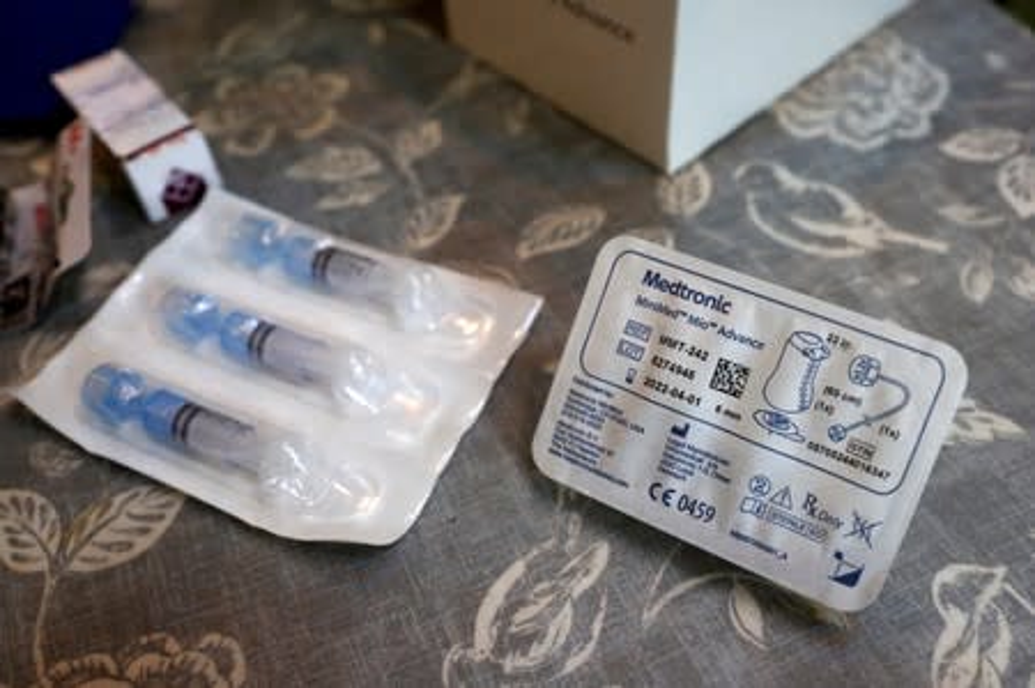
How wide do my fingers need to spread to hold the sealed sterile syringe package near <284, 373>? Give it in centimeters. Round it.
10
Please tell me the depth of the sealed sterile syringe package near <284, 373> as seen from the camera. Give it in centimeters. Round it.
46
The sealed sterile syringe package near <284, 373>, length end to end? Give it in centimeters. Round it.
15
